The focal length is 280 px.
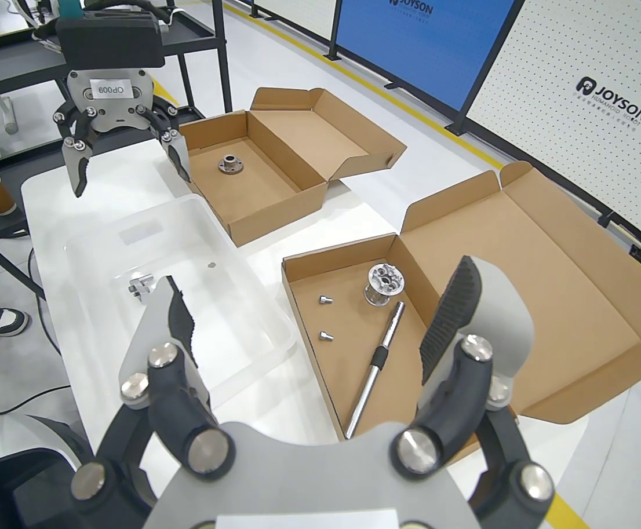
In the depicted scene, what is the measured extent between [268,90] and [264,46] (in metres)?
2.276

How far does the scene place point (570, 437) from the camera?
37.9 centimetres

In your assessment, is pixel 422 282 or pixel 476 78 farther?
pixel 476 78

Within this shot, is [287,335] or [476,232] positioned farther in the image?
[476,232]

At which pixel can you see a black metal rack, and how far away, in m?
(191, 28), 0.718 m

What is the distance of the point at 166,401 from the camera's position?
71 mm

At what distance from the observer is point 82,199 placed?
0.515 meters

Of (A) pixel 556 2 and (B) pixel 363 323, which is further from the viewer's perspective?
(A) pixel 556 2

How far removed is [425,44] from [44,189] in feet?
7.224

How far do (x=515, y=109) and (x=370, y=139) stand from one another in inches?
61.54

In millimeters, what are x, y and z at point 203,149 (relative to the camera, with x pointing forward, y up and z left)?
(638, 265, 277)

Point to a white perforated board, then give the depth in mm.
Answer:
[572, 46], 1222 mm

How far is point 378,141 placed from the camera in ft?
2.136

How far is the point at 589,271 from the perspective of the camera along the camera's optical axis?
15.25 inches

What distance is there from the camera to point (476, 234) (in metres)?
0.451

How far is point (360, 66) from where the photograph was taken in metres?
2.264

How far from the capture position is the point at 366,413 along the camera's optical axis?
38.2 centimetres

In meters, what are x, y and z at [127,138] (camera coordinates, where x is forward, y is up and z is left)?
(0.852, 0.398, 0.620)

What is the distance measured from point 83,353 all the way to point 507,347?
486mm
